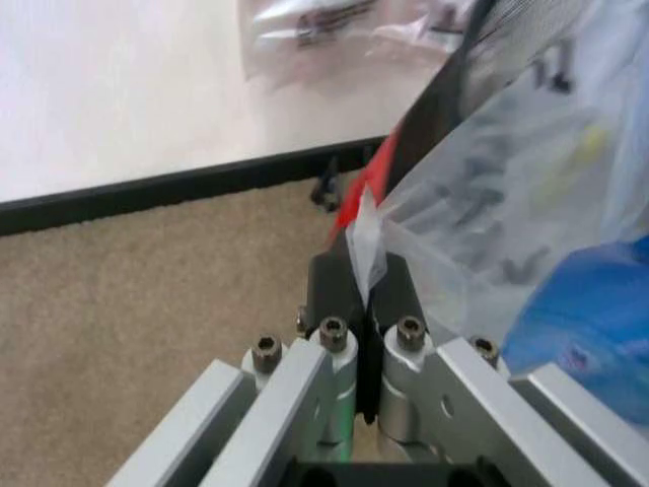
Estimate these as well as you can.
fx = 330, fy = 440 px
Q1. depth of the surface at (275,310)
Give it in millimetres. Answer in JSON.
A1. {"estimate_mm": 490}

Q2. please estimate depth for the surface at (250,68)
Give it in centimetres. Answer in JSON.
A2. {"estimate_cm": 37.2}

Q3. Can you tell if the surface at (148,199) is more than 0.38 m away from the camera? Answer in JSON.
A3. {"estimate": true}

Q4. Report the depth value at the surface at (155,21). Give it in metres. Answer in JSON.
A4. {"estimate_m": 0.378}

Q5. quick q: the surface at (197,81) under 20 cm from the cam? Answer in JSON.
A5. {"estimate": false}

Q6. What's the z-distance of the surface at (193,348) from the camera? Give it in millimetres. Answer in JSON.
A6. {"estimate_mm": 451}

